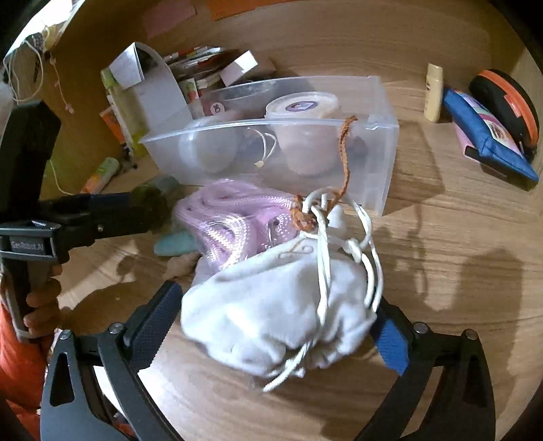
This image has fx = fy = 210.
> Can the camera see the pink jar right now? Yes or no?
no
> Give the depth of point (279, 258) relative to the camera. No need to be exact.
around 9 cm
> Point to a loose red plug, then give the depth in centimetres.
I can't tell, because I don't see any loose red plug.
